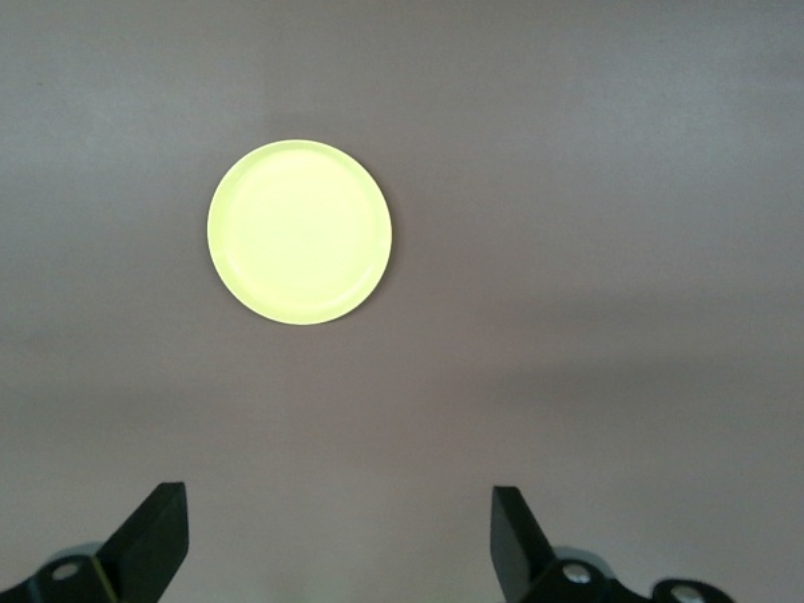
Sideways move to line up with the yellow plate at (x=300, y=221), please.
(A) right by 6.6 centimetres
(B) left by 6.6 centimetres
Answer: (B)
65 centimetres forward along the gripper axis — would that still leave it short of the yellow plate at (x=300, y=221)?
(A) Yes
(B) No
Answer: (B)
